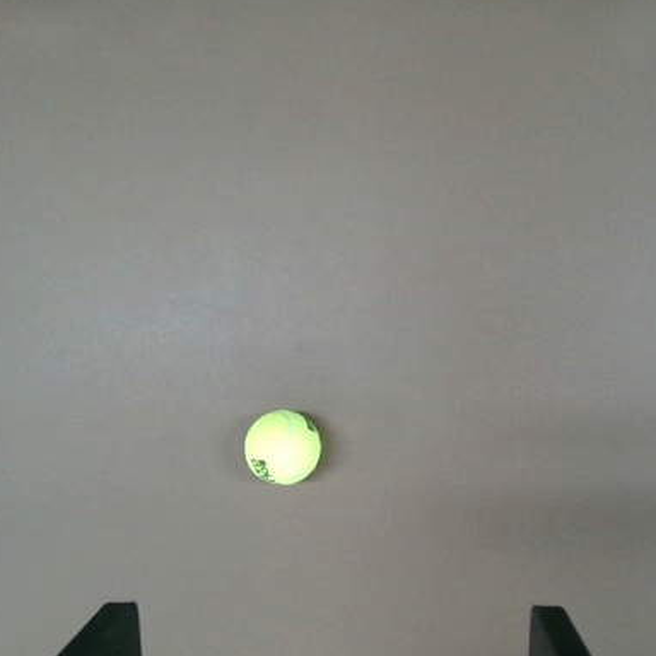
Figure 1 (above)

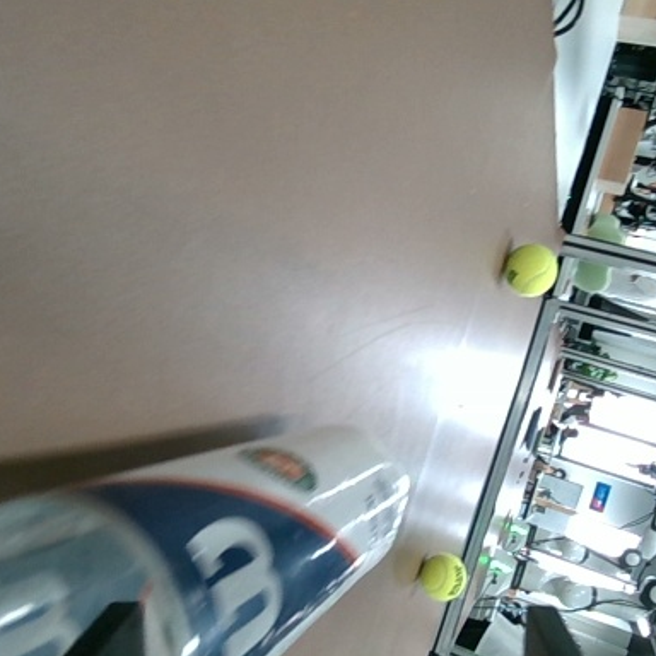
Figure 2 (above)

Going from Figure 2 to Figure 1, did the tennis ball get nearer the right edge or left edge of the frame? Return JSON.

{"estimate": "left edge"}

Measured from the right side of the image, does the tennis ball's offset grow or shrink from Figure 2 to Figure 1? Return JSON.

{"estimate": "grow"}

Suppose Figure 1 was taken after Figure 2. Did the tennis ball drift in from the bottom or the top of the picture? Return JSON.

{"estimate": "the top"}

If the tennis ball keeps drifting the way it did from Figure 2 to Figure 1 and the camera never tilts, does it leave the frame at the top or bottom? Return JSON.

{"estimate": "bottom"}

